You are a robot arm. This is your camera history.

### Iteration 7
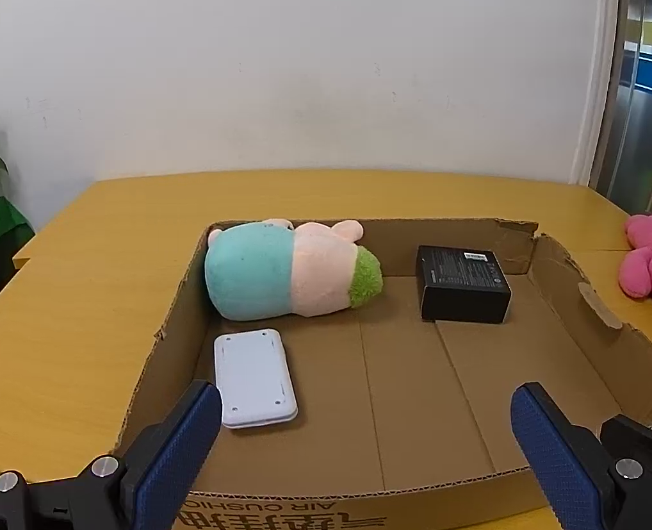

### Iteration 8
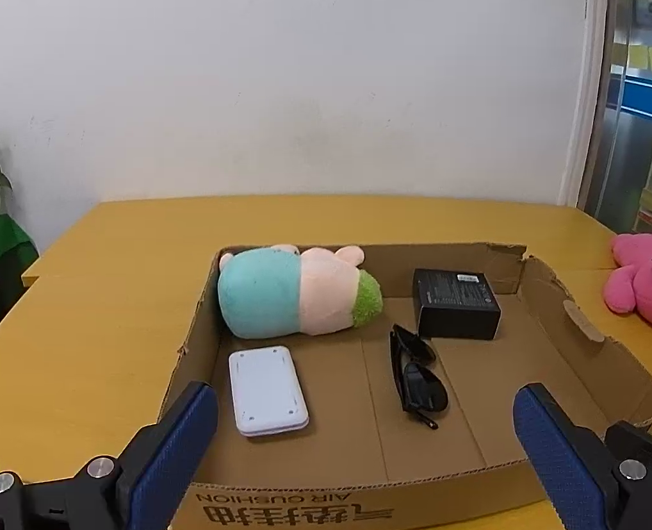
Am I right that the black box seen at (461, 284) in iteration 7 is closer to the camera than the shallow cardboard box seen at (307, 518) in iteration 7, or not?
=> no
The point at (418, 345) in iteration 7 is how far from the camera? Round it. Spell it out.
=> sixteen inches
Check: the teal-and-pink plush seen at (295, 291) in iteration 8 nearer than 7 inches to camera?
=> no
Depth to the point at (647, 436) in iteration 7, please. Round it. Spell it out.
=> four inches
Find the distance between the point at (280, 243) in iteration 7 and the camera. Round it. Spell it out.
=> sixteen inches
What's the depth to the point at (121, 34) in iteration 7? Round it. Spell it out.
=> twenty-eight inches
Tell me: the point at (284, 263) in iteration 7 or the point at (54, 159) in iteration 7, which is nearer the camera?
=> the point at (284, 263) in iteration 7
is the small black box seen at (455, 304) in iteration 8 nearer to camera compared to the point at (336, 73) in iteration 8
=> yes
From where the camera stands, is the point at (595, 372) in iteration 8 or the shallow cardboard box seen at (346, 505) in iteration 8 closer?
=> the shallow cardboard box seen at (346, 505) in iteration 8
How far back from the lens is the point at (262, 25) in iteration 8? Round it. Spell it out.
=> thirty-one inches
